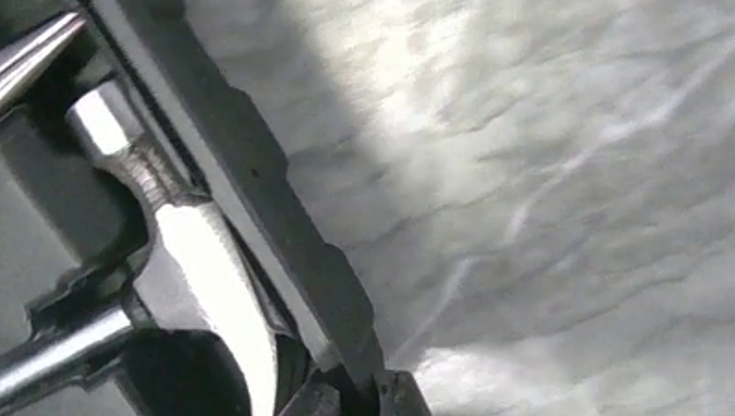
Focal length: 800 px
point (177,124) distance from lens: 0.13 metres
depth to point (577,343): 0.15 metres
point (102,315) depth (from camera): 0.15 metres
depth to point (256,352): 0.14 metres
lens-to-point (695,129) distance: 0.14 metres
